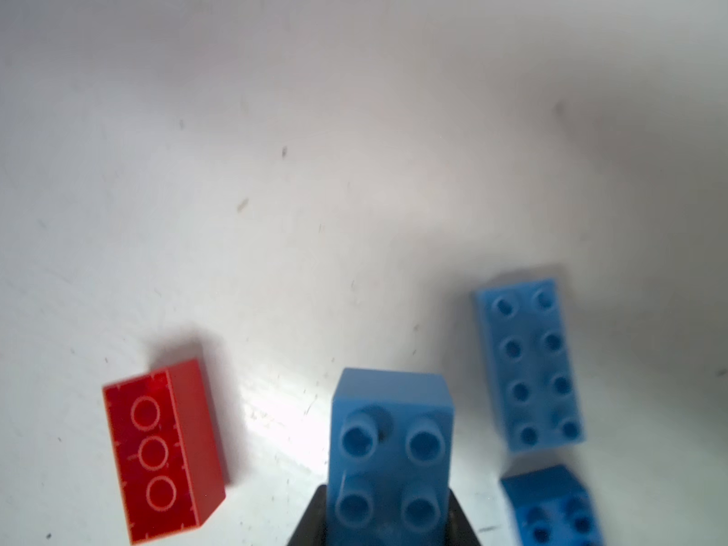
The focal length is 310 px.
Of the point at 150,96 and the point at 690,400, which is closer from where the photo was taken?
the point at 690,400

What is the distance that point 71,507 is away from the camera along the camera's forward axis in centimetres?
16.5

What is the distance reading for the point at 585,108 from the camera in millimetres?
144

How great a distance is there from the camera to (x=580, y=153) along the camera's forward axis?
0.471ft

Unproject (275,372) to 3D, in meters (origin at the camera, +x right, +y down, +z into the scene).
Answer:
(-0.044, 0.046, 0.156)

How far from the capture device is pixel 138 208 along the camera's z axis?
0.544ft

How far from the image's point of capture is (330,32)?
0.520 feet

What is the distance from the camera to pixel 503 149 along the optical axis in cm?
14.8

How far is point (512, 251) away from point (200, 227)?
15.7 cm

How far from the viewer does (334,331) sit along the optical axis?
15.4 centimetres

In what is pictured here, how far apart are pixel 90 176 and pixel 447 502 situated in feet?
0.697

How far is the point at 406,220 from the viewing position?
0.496 feet

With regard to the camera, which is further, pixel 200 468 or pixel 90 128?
pixel 90 128

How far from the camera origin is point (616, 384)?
13.9cm

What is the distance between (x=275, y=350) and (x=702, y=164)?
0.739ft

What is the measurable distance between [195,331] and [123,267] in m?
0.049

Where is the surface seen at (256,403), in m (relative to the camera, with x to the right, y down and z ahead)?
(-0.053, 0.061, 0.157)

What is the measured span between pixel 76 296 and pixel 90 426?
0.062 meters

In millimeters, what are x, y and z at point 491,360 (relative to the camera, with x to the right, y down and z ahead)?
(57, 36, 134)

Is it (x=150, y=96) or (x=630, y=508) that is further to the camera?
(x=150, y=96)

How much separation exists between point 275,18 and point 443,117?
10.0cm
